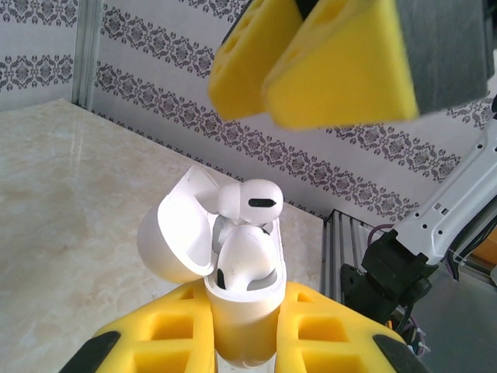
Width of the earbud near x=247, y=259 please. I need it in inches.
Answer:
About 0.6 inches
